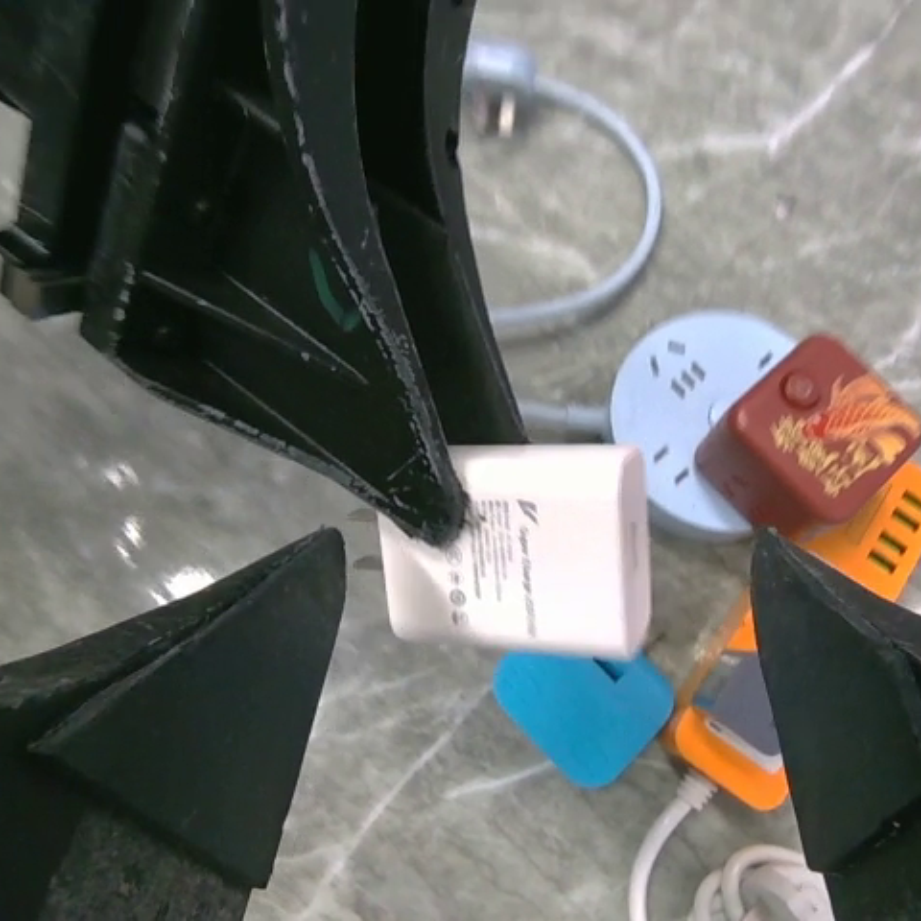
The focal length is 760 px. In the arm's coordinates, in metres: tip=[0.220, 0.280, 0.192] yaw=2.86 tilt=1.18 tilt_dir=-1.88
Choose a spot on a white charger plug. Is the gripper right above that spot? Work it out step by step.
White charger plug: pixel (543, 574)
Spot straight below the gripper: (540, 560)
Gap right in the picture ≈ 0.001 m
Gap up in the picture ≈ -0.003 m
Picture right, in the arm's axes = (cos(yaw), sin(yaw)) = (cos(2.86), sin(2.86)) = (-0.961, 0.278)
Picture up, in the arm's axes = (-sin(yaw), cos(yaw)) = (-0.278, -0.961)
Move = gap right × picture right + gap up × picture up = 0.001 × (-0.961, 0.278) + (-0.003) × (-0.278, -0.961) = (0.000, 0.003) m
Goal = tip + move = (0.220, 0.280) + (0.000, 0.003) = (0.220, 0.283) m
Length of the move = √(0.000² + 0.003²) = 0.003 m
Lined up (within 0.02 m)? 0.003 < 0.02, so yes
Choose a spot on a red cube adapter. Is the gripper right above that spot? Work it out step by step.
Red cube adapter: pixel (820, 432)
Spot straight below the gripper: (540, 560)
Gap right in the picture ≈ 0.098 m
Gap up in the picture ≈ 0.061 m
Picture right, in the arm's axes = (cos(yaw), sin(yaw)) = (cos(2.86), sin(2.86)) = (-0.961, 0.278)
Picture up, in the arm's axes = (-sin(yaw), cos(yaw)) = (-0.278, -0.961)
Move = gap right × picture right + gap up × picture up = 0.098 × (-0.961, 0.278) + 0.061 × (-0.278, -0.961) = (-0.111, -0.031) m
Goal = tip + move = (0.220, 0.280) + (-0.111, -0.031) = (0.109, 0.249) m
Length of the move = √((-0.111)² + (-0.031)²) = 0.115 m
Lined up (within 0.02 m)? 0.115 ≥ 0.02, so no
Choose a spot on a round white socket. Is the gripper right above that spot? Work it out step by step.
Round white socket: pixel (701, 359)
Spot straight below the gripper: (540, 560)
Gap right in the picture ≈ 0.071 m
Gap up in the picture ≈ 0.114 m
Picture right, in the arm's axes = (cos(yaw), sin(yaw)) = (cos(2.86), sin(2.86)) = (-0.961, 0.278)
Picture up, in the arm's axes = (-sin(yaw), cos(yaw)) = (-0.278, -0.961)
Move = gap right × picture right + gap up × picture up = 0.071 × (-0.961, 0.278) + 0.114 × (-0.278, -0.961) = (-0.100, -0.090) m
Goal = tip + move = (0.220, 0.280) + (-0.100, -0.090) = (0.120, 0.190) m
Length of the move = √((-0.100)² + (-0.090)²) = 0.135 m
Lined up (within 0.02 m)? 0.135 ≥ 0.02, so no
